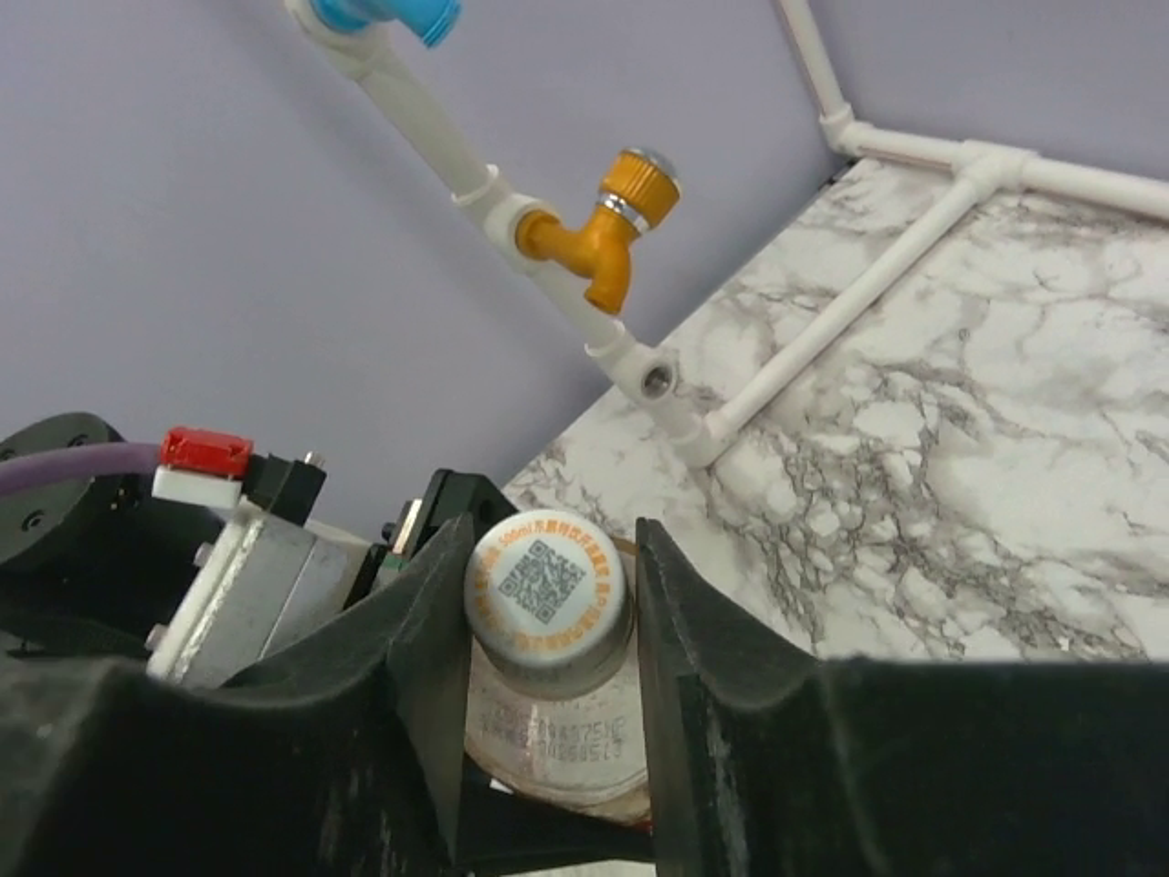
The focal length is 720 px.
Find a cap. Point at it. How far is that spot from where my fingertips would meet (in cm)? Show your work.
Where the fingertips would meet: at (561, 537), depth ~ 14.9 cm
Cap: at (545, 592), depth ~ 12.1 cm
Ahead = object depth - fingertip depth = 12.1 - 14.9 = -2.8 cm
Right of the fingertips ~ -0.2 cm
Down from the fingertips ~ 0.6 cm
Distance = sqrt(ahead**2 + right**2 + down**2) = sqrt((-2.8)**2 + (-0.2)**2 + 0.6**2) = 2.9 cm
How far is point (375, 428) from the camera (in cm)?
70.7
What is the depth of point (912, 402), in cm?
56.3
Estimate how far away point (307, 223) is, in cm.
58.7
